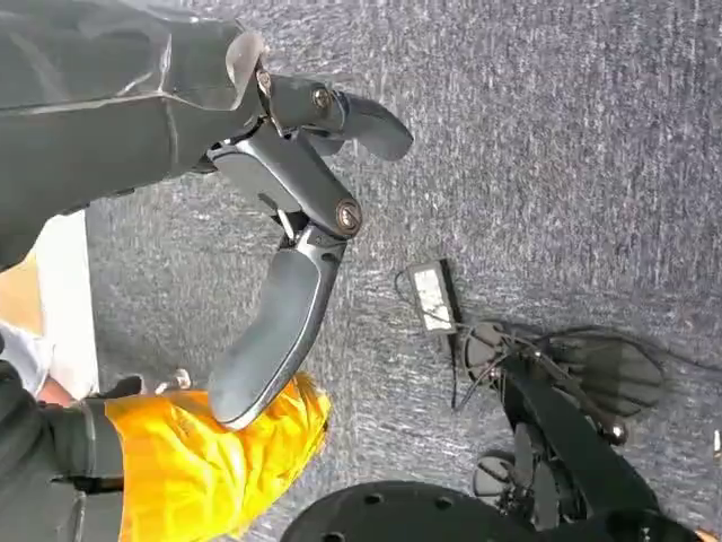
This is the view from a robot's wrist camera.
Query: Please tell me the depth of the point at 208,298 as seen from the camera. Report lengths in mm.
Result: The camera is 1016 millimeters from the point at 208,298.
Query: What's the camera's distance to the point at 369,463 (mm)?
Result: I'd estimate 837 millimeters.
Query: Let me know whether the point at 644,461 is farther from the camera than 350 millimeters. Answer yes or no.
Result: yes
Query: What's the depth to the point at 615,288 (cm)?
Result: 60.4 centimeters, roughly.
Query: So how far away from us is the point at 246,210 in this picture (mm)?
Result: I'd estimate 920 millimeters.
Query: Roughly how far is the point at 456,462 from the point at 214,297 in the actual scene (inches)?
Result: ~22.5 inches
